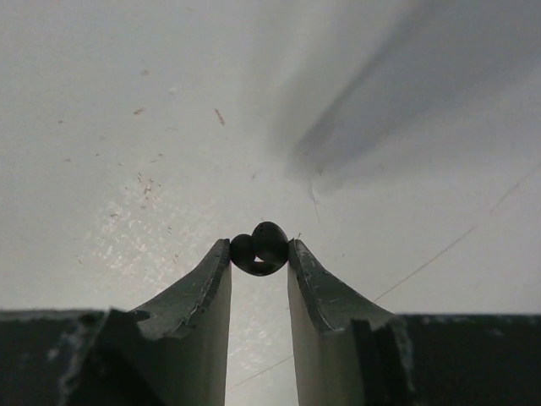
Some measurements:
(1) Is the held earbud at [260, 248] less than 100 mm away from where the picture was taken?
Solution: no
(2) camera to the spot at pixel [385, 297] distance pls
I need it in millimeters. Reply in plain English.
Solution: Roughly 190 mm.
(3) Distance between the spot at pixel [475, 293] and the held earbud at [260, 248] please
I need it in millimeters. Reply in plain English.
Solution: About 114 mm.
